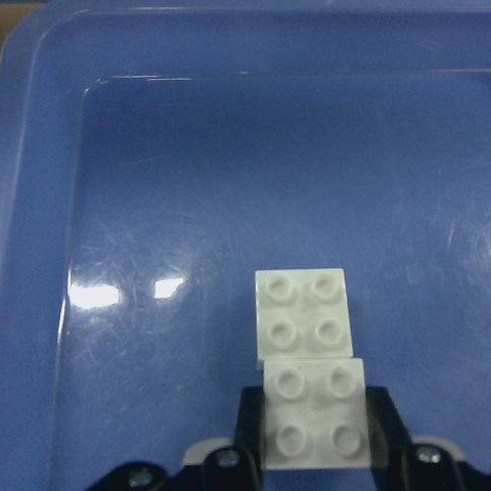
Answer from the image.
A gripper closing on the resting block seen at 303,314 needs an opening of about 32 mm.
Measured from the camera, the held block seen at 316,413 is 147 mm away.
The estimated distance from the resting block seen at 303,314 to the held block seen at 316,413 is 33 mm.
